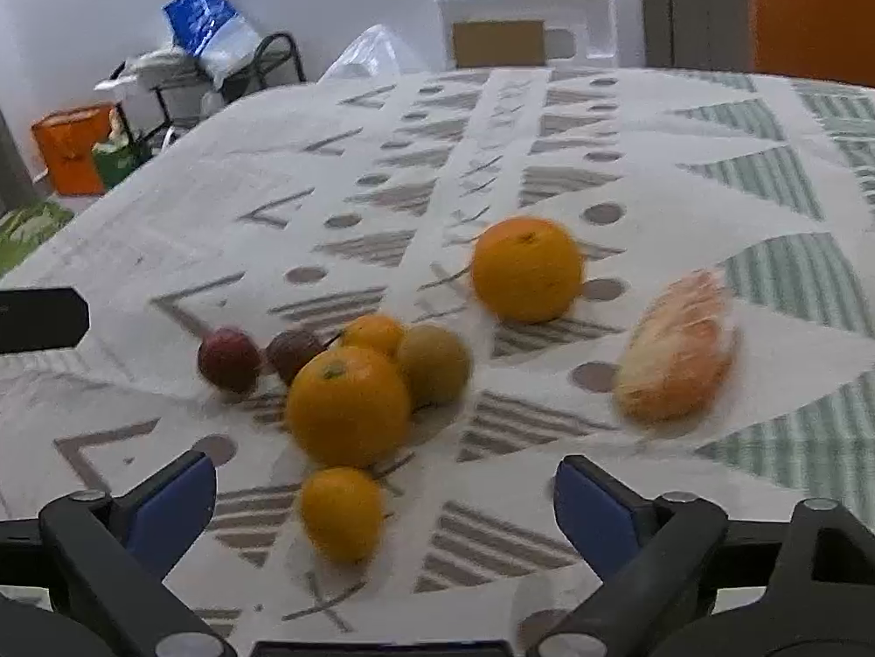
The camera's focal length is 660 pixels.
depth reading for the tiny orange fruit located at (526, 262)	8.8 inches
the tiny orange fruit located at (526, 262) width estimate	1.6 inches
